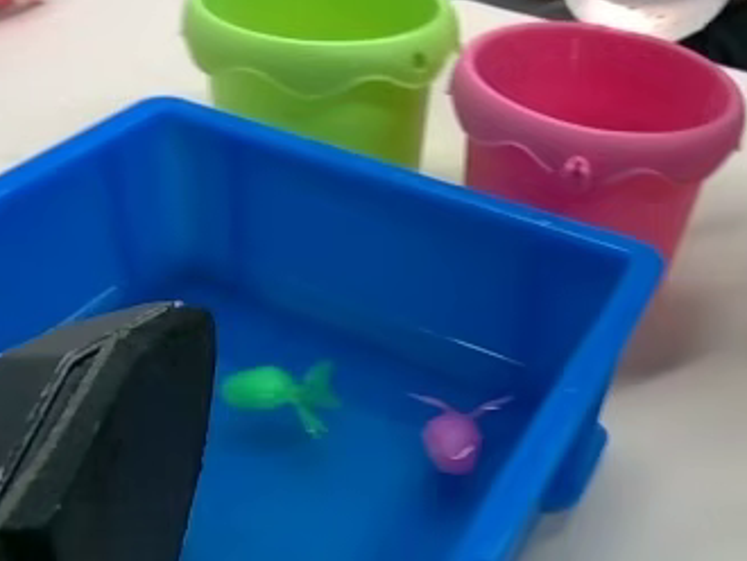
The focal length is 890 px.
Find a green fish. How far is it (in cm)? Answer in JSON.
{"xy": [256, 390], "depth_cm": 29.3}
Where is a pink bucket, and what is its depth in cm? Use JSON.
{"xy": [603, 159], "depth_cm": 30.1}
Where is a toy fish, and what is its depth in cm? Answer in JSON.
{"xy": [451, 439], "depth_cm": 28.1}
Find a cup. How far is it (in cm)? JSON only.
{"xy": [327, 50], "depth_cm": 33.1}
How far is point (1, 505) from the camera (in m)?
0.058
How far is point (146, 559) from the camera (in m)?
0.074
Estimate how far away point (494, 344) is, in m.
0.308
